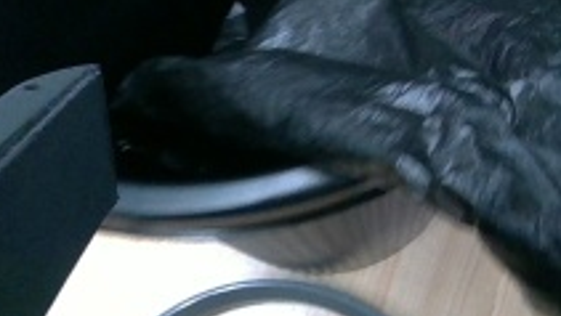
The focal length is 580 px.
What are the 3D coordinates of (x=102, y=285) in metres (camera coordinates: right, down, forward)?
(-0.124, 0.089, 0.430)

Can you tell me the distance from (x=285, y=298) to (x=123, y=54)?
192 mm

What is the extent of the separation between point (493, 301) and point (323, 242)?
15.7 centimetres

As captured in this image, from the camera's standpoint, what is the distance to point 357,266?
383 millimetres

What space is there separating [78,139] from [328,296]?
320 millimetres

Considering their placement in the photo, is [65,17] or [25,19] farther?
[65,17]

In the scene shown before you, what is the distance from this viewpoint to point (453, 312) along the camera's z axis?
374mm

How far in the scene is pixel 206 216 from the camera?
176 millimetres

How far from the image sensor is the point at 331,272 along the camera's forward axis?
385mm

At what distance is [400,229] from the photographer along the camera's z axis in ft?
1.045

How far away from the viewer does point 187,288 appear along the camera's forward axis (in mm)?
417

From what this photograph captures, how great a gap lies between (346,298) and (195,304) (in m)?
0.104

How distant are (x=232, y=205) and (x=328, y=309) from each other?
236 millimetres

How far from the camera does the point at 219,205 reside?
0.176 metres

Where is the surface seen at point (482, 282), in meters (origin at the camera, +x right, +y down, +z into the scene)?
(0.133, 0.082, 0.376)

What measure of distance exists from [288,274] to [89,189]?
320 millimetres

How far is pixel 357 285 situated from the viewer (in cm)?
39.2

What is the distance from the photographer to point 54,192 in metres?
0.085

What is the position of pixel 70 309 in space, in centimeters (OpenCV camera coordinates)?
(-14.5, 10.5, 43.0)
